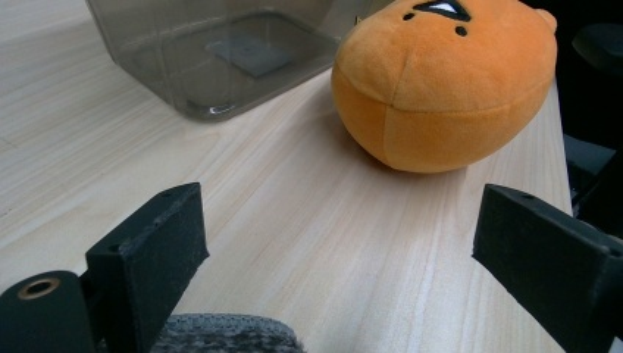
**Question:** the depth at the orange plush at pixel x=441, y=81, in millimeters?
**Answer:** 148

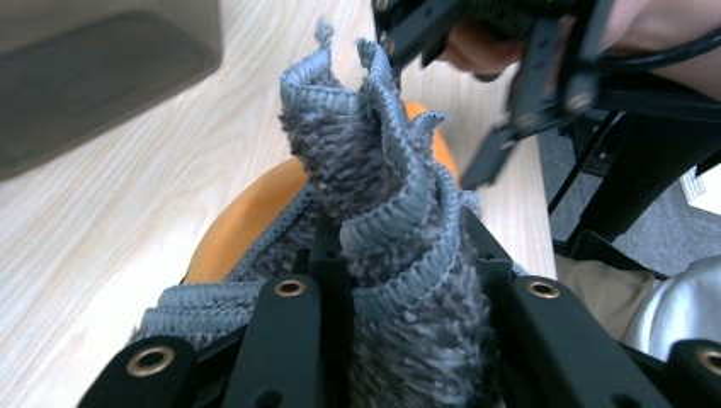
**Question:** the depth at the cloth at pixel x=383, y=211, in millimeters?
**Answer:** 70

